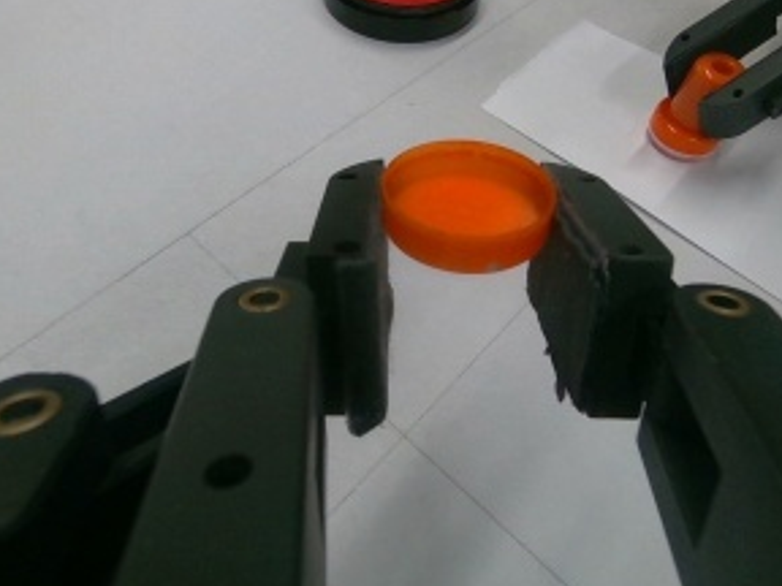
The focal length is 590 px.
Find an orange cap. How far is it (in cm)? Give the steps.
Location: (677, 139)
Edge pixels: (675, 158), (709, 55)
Apparent span = sqrt((709 - 675)**2 + (158 - 55)**2) = 108 px
Actual span ~ 3.6 cm
Distance from the camera = focal length * actual span / apparent span = 590 * 3.6 / 108 = 19.7 cm
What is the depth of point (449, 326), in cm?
17.2
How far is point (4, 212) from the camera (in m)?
0.181
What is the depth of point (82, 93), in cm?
21.3
